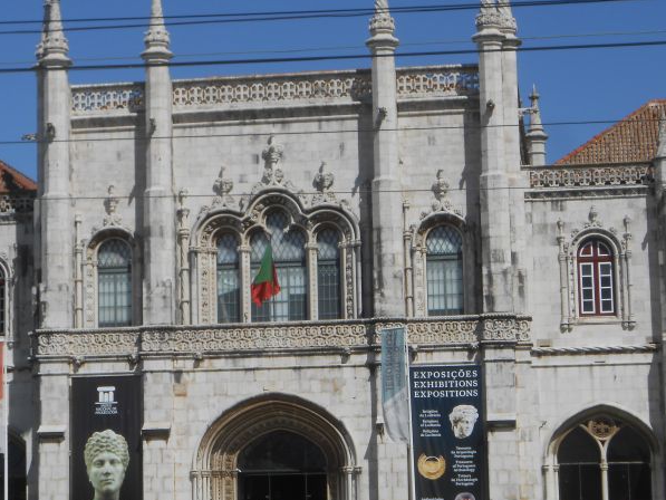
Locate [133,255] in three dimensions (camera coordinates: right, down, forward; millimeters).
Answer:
(-6029, 152, 53055)

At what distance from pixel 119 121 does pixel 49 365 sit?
7779 mm

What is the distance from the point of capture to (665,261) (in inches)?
2017

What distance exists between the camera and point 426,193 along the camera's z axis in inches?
2063

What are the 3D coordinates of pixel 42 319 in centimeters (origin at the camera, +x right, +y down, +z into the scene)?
(-867, 209, 5247)

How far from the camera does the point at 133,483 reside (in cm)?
5150

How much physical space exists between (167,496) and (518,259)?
1231cm

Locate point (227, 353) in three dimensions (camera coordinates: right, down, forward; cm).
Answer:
(-313, 305, 5193)

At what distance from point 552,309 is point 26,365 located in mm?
16001

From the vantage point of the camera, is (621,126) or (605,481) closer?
(605,481)

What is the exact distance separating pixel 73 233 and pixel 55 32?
6328mm

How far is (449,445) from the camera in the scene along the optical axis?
166 ft

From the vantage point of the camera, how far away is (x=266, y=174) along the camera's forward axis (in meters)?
53.1

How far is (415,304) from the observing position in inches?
2034

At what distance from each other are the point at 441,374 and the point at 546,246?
5.06 metres

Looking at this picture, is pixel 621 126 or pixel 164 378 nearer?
pixel 164 378

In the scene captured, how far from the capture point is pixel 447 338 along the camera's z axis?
5107cm

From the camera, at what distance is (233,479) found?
5266 centimetres

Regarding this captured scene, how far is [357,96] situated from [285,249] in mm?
5091

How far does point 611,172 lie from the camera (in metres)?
52.3
